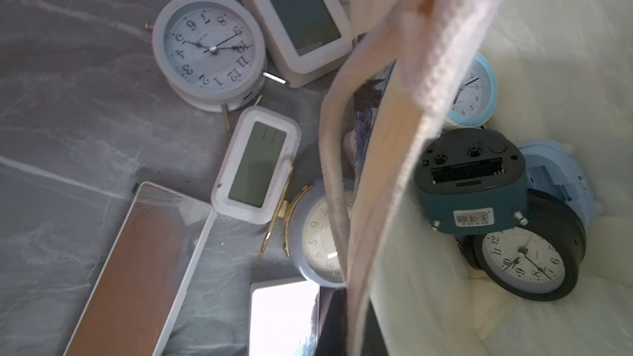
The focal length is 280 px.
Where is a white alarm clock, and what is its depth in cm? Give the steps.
Location: (207, 36)
Edges: (166, 78), (257, 23)
Size in pixels = √((257 − 166)² + (78 − 23)²) = 106 px
Real size ≈ 8.0 cm
Depth = focal length × real size / size in pixels = 280 × 8.0 / 106 = 21.1 cm
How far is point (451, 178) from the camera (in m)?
0.223
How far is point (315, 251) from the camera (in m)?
0.230
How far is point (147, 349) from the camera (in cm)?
22.8
